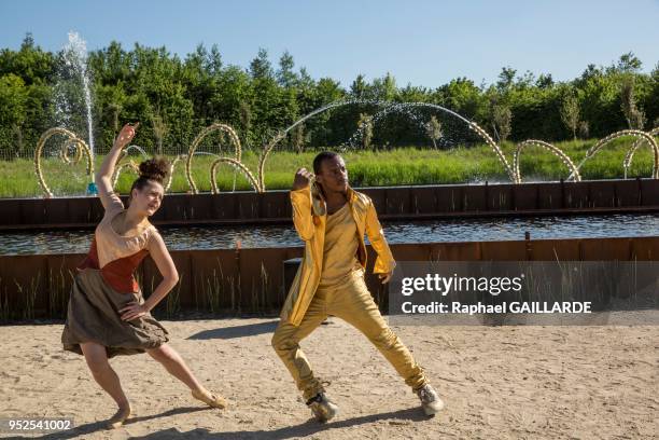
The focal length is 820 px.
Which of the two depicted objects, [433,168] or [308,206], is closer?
[308,206]

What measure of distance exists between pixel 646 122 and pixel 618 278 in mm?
32678

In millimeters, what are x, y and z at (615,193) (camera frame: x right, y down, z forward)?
(6503, -600, 18734)

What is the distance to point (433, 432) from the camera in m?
4.30

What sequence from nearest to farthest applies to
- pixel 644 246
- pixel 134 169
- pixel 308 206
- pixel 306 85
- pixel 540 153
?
pixel 308 206
pixel 644 246
pixel 134 169
pixel 540 153
pixel 306 85

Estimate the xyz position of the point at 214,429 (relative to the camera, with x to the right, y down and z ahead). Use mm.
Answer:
(-618, 1128, 4438)

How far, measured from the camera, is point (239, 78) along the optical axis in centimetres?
5188

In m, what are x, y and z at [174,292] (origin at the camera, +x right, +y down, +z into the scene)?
(-1.55, 0.73, 8.26)

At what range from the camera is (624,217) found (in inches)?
696

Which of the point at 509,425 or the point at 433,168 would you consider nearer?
the point at 509,425

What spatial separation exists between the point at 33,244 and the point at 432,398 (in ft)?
43.2

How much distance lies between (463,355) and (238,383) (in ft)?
5.54

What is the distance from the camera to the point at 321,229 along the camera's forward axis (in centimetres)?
440

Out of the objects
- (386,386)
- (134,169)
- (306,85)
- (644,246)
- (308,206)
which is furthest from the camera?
(306,85)

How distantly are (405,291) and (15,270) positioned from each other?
12.9ft

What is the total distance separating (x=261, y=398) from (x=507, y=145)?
3137 centimetres

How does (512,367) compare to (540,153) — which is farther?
(540,153)

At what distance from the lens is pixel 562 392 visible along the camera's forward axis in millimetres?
4984

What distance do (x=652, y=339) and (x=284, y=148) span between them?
34.2 metres

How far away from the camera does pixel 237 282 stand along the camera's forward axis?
8273 millimetres

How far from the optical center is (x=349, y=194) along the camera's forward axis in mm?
4504

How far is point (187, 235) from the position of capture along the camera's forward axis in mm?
16797

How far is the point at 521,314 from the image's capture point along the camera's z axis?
7.57m
